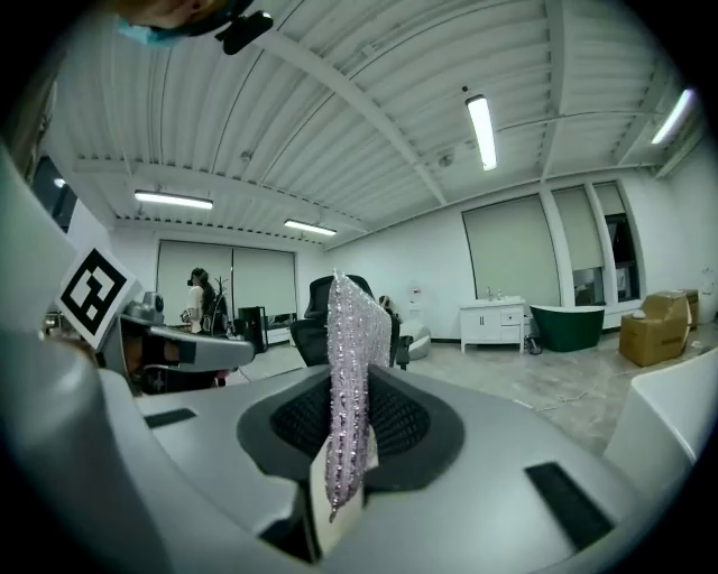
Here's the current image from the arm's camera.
Depth estimate for the scrubber at (350,370), please. Give it in m. Digits only. -> 0.08
distance pixel (202,258) and the scrubber at (350,370)
Give it in m. Digits only. -> 4.36
Is pixel (246,158) nearer than 3.5 meters to the camera or not? Reply YES or NO. -> YES
Depth reading at pixel (202,258)? Give it in m. Digits only. -> 2.84
Please compare pixel (423,339) and pixel (414,167) and say which is nearer to the camera. -> pixel (414,167)
